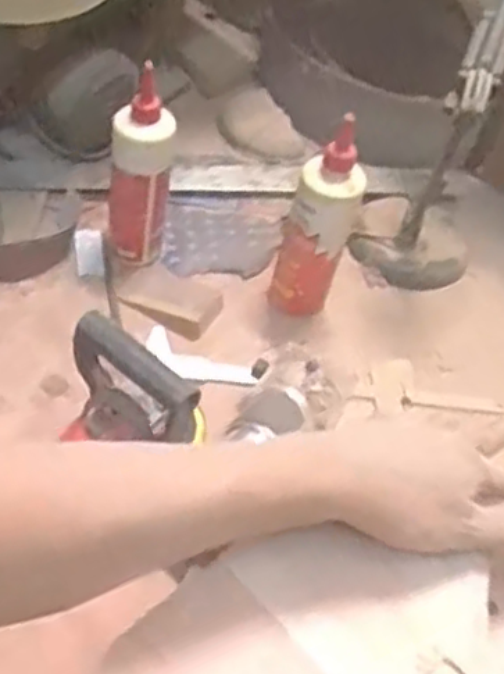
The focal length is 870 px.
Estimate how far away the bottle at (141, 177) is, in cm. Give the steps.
Endpoints: (146, 61), (138, 267)
Real size ≈ 22.9 cm
Apparent size = √((146 - 138)² + (267 - 61)²) = 206 px
Distance = focal length · real size / apparent size = 870 · 22.9 / 206 = 96.7 cm
